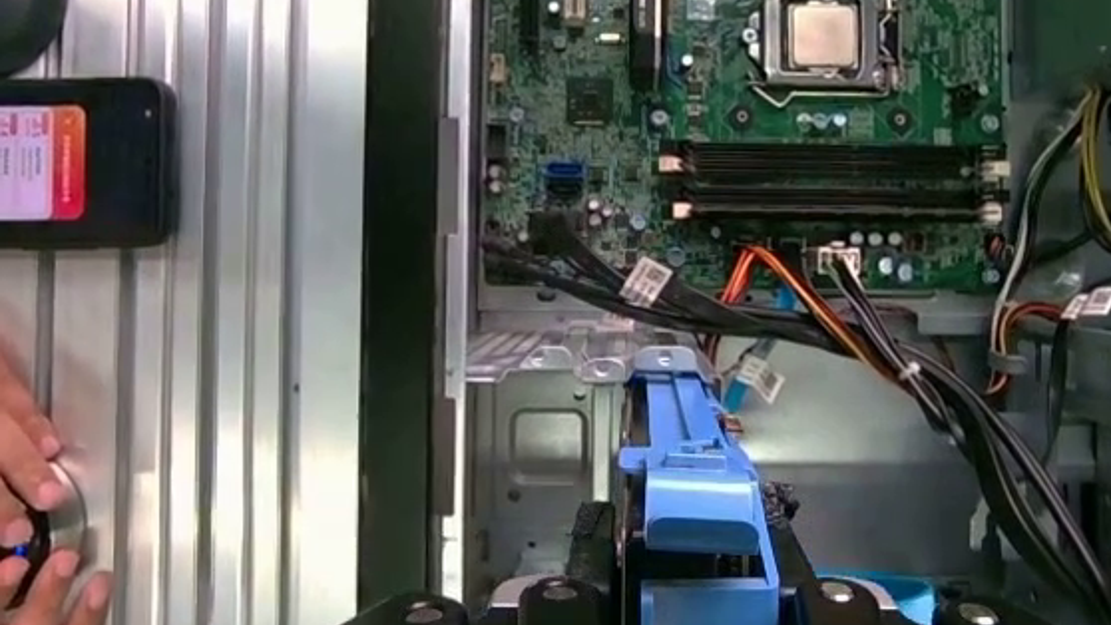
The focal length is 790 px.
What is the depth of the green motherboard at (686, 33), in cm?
37.4
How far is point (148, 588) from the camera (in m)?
0.37
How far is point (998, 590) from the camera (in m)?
0.38
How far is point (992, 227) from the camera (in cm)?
37.0
